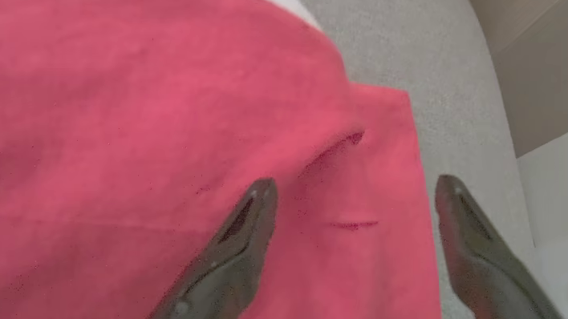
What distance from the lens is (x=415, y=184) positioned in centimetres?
20.4

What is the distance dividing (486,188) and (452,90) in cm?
8.2

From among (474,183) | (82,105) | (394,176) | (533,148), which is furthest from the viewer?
(533,148)

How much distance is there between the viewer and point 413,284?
0.18 metres

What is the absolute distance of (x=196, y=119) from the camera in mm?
163

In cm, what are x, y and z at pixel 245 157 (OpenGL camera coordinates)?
(-1.5, 0.1, -16.3)

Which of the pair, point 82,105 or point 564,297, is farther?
point 564,297

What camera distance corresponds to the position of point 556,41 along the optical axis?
13.90 inches

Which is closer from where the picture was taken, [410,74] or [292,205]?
[292,205]

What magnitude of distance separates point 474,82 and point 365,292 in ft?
0.75

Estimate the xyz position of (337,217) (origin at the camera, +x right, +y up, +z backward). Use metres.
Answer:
(0.023, -0.025, -0.169)

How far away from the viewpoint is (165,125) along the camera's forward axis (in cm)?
15.8

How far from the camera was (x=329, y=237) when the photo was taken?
6.57 inches

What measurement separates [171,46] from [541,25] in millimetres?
336

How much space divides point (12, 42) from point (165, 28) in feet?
0.17

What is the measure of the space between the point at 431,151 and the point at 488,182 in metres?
0.05

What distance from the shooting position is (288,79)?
0.18 m

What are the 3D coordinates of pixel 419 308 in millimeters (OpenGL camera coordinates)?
(62, -68, -174)

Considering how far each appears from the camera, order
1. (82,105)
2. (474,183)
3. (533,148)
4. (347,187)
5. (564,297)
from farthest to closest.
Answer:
(533,148) > (564,297) > (474,183) > (347,187) > (82,105)

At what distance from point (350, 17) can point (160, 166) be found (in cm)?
18.6

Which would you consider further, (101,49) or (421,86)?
(421,86)

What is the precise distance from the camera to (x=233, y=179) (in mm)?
158

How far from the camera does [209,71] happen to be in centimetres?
17.2
